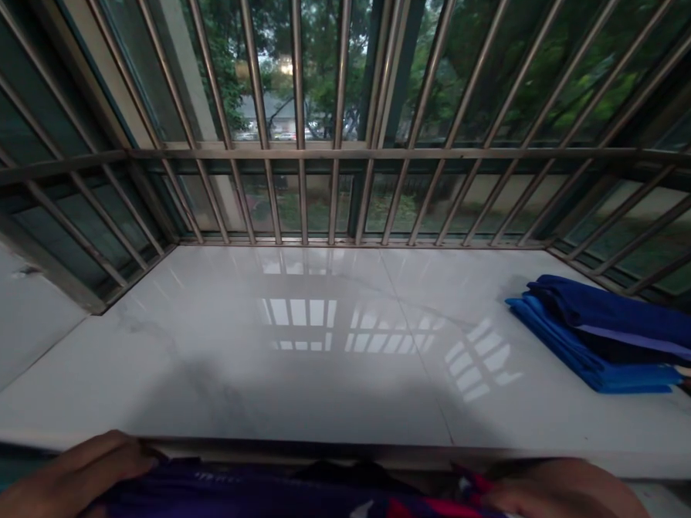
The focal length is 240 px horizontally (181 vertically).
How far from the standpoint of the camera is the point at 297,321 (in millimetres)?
1411

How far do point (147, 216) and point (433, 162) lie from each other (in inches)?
37.29

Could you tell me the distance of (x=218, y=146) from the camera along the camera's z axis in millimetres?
639

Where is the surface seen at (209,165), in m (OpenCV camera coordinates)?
(-0.422, -0.386, 0.676)

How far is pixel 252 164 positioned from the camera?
27.15 inches

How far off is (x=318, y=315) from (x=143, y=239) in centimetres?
96.2

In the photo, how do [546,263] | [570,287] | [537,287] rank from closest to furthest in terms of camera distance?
1. [570,287]
2. [537,287]
3. [546,263]

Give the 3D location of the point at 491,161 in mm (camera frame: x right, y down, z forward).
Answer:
(439, -395, 776)

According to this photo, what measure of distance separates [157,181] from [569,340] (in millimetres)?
1250

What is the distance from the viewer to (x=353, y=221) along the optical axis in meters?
0.914

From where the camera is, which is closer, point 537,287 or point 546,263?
point 537,287

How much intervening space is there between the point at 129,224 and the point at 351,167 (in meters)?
0.718

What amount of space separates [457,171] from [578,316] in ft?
1.791

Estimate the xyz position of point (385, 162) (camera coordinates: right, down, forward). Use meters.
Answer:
(0.116, -0.379, 0.716)

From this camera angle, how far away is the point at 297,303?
1276mm

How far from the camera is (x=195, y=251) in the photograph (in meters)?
0.895

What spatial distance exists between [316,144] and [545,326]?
0.827m

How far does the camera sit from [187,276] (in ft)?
3.174

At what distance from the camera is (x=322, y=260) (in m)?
1.008

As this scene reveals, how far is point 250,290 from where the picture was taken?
1.146m

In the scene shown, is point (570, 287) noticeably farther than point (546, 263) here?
No

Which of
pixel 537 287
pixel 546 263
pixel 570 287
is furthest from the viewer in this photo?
pixel 546 263
